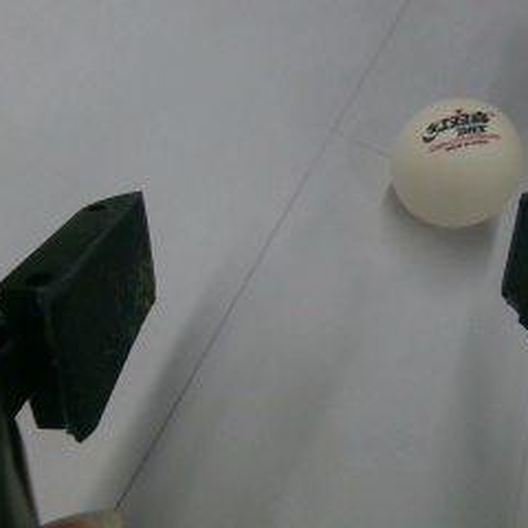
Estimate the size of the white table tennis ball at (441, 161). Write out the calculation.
Real size ≈ 3.6 cm
Edge pixels: (394, 161), (522, 161)
Size in the image = 522 - 394 = 128 px
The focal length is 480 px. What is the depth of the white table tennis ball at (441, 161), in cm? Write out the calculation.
Distance = focal length · real size / size in the image = 480 · 3.6 / 128 = 13.5 cm
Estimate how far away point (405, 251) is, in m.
0.16
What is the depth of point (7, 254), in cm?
13.2
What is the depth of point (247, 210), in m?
0.15
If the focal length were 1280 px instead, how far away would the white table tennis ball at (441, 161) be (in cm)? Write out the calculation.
Distance = focal length · real size / size in the image = 1280 · 3.6 / 128 = 36.0 cm
